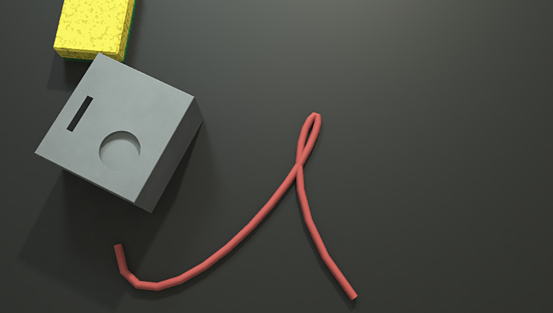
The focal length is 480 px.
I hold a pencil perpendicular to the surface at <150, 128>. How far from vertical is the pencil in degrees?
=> 0
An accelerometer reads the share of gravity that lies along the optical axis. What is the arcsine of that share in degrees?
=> 75
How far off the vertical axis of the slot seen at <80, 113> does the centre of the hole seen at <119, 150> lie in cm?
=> 4.8
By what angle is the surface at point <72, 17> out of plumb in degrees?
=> 90
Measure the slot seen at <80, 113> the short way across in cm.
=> 0.6
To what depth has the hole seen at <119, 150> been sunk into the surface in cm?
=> 0.4
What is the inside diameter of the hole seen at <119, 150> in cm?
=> 3.4
